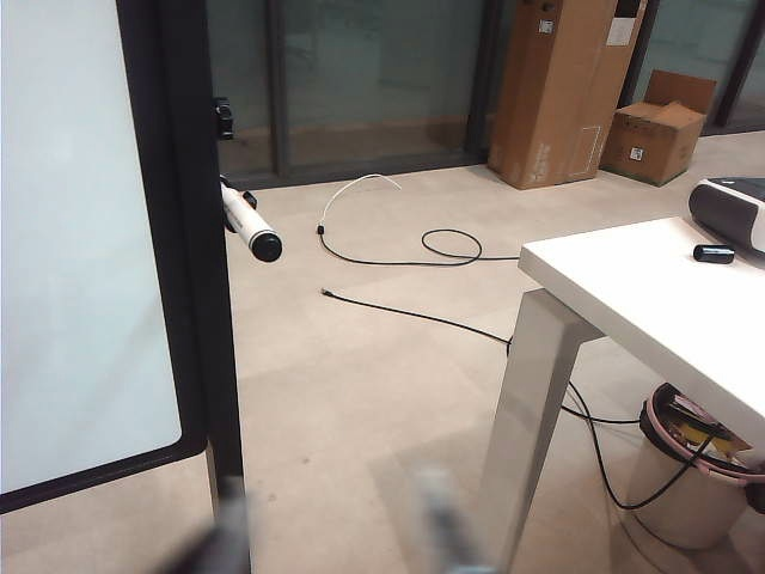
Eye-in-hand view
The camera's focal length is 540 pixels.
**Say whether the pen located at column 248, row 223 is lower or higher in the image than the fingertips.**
higher

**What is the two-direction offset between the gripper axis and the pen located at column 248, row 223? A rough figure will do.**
7cm left, 4cm down

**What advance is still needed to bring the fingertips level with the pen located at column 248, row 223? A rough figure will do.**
19cm

